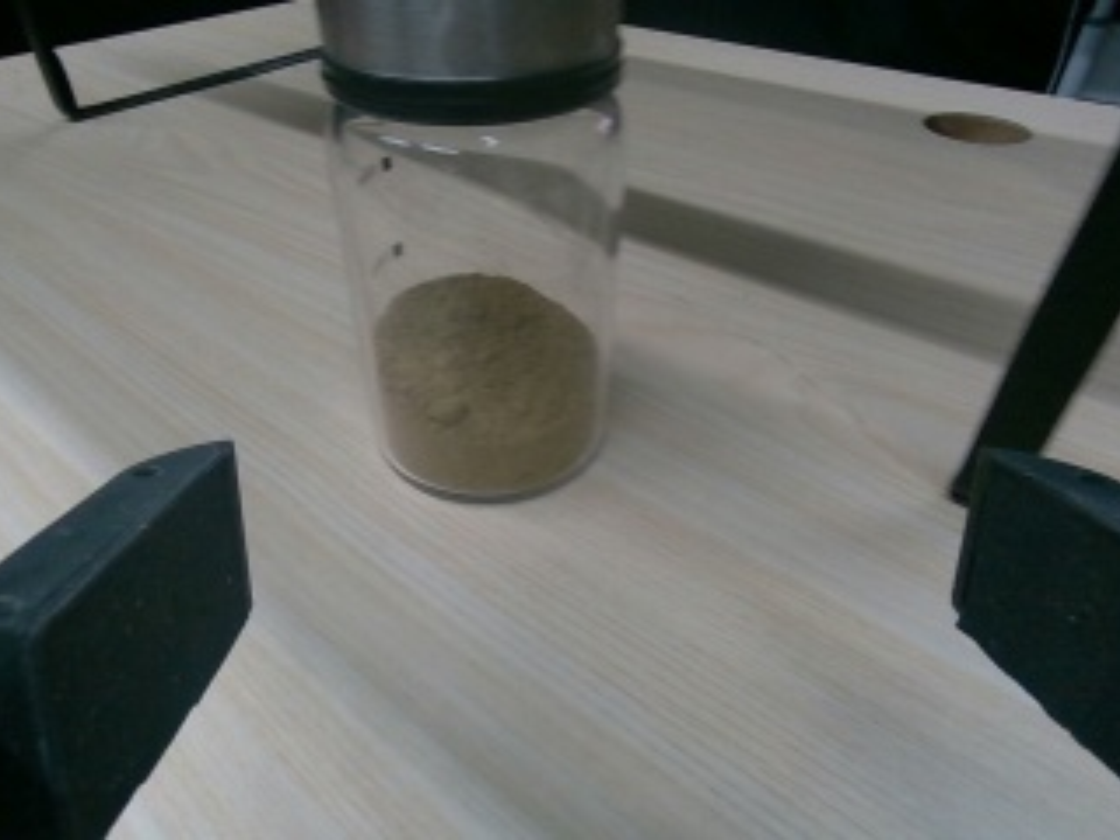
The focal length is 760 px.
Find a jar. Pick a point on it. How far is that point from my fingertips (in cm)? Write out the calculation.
Where the fingertips would meet: at (587, 463), depth ≈ 11.2 cm
Jar: at (474, 134), depth ≈ 7.4 cm
Forward = object depth − fingertip depth = 7.4 − 11.2 = -3.8 cm
Right of the fingertips ≈ -1.4 cm
Down from the fingertips ≈ -3.4 cm
Distance = √(forward² + right² + down²) = √((-3.8)² + (-1.4)² + (-3.4)²) = 5.3 cm
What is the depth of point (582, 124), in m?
0.08
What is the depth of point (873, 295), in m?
0.14
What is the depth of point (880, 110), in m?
0.24
